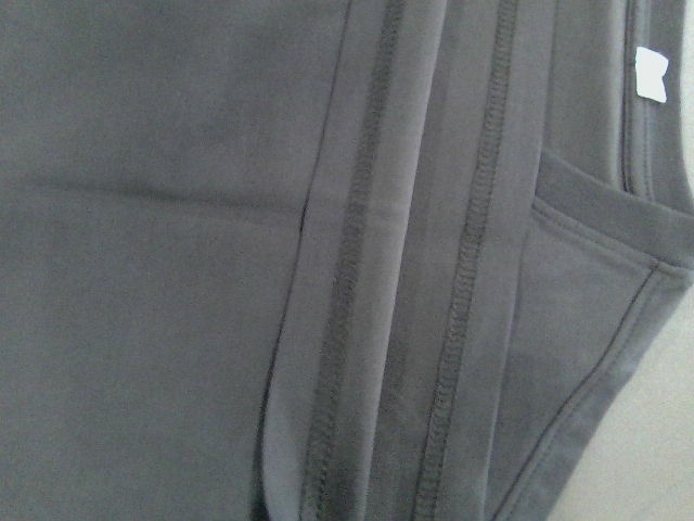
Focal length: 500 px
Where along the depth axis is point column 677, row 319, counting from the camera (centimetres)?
Around 17.5 cm.
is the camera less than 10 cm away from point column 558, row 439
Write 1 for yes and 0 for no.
0
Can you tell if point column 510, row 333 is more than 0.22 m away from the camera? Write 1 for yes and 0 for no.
0
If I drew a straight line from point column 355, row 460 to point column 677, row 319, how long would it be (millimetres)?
It's about 122 mm.
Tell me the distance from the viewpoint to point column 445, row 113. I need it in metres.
About 0.175 m from the camera.
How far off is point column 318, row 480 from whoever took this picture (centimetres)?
It's roughly 15.6 cm from the lens.
